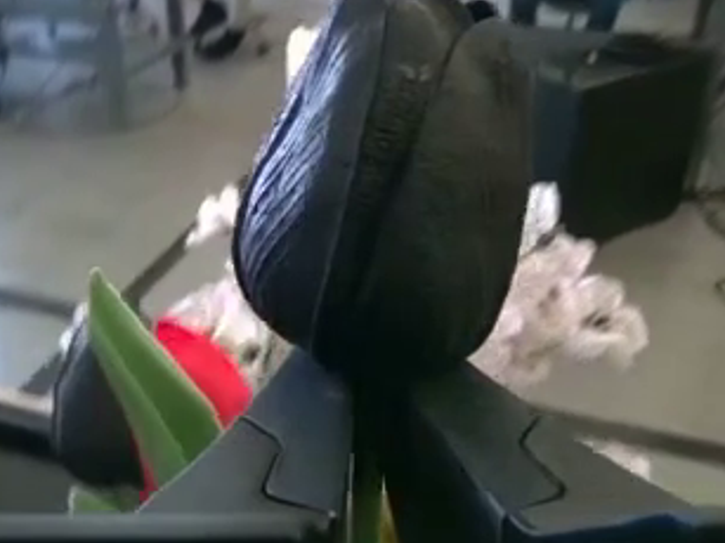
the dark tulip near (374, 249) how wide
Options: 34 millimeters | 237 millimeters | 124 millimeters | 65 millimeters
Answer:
34 millimeters
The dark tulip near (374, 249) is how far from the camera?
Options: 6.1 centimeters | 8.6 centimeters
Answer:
8.6 centimeters
